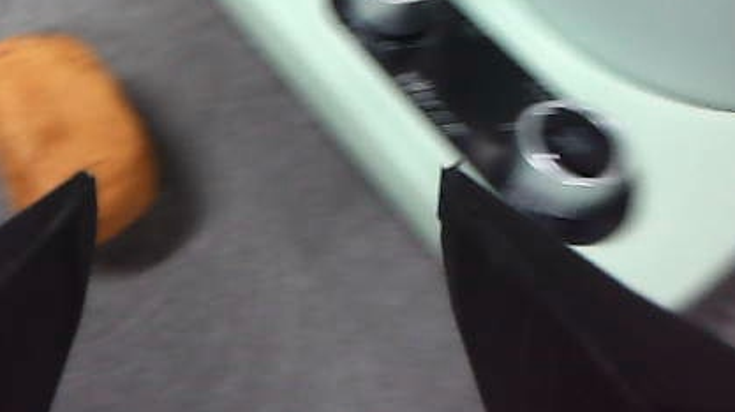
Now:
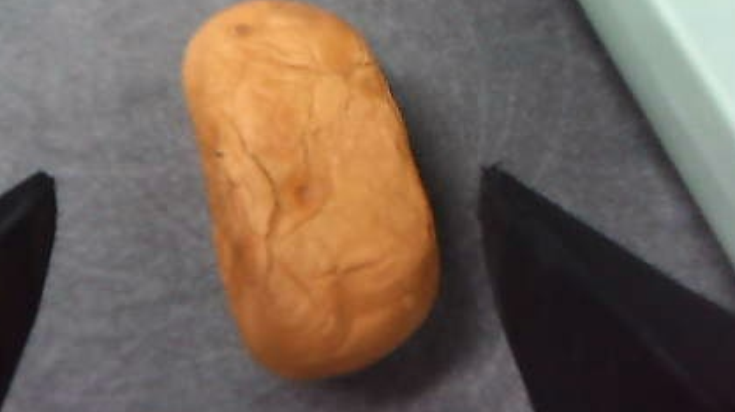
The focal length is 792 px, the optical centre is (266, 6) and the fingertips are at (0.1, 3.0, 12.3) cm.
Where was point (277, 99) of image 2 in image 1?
[29, 85]
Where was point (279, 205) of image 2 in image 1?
[39, 141]
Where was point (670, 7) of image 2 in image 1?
out of view
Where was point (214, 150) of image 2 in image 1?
out of view
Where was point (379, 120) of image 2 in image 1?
[97, 82]
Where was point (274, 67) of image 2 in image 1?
[24, 68]
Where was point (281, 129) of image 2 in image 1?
[33, 100]
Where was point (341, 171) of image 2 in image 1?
[76, 115]
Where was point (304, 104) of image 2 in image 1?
[46, 84]
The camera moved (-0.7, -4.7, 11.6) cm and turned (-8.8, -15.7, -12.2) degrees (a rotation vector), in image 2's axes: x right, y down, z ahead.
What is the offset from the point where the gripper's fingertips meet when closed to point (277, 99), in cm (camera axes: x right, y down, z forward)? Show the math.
In image 1: (29, 85)
Lens distortion: small
Without the rotation = (29, 85) rotated by (8.8, 15.7, 12.2) degrees = (254, -65)
Shift in y = -65 - 99 = -164 px
Pixels from centre = -65 - 6 = -71 px
Depth = (focal length * move down - pixels from centre * move ahead) / shift = (792 * (-4.7) - (-71) * 11.6) / (-164) = (-3722.4 - (-823.6)) / (-164) = -2898.8 / (-164) = 17.7 cm
Right of the camera = (x - centre x) * depth / focal length = (277 - 266) * 17.7 / 792 = 0.2 cm
Down from the camera = (y - centre y) * depth / focal length = (99 - 6) * 17.7 / 792 = 2.1 cm
Offset = (right, down, depth) - fingertips = (0.2, 2.1, 17.7) - (0.1, 3.0, 12.3) = (0.1, -0.9, 5.4) cm
Between the fingers? no
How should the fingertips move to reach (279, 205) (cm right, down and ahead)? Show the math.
In image 1: (39, 141)
Lens distortion: small
Without the rotation = (39, 141) rotated by (8.8, 15.7, 12.2) degrees = (253, -11)
Shift in y = -11 - 205 = -216 px
Pixels from centre = -11 - 6 = -17 px
Depth = (focal length * move down - pixels from centre * move ahead) / shift = (792 * (-4.7) - (-17) * 11.6) / (-216) = (-3722.4 - (-197.2)) / (-216) = -3525.2 / (-216) = 16.3 cm
Right of the camera = (x - centre x) * depth / focal length = (279 - 266) * 16.3 / 792 = 0.3 cm
Down from the camera = (y - centre y) * depth / focal length = (205 - 6) * 16.3 / 792 = 4.1 cm
Offset = (right, down, depth) - fingertips = (0.3, 4.1, 16.3) - (0.1, 3.0, 12.3) = (0.2, 1.1, 4.0) cm
Between the fingers? no
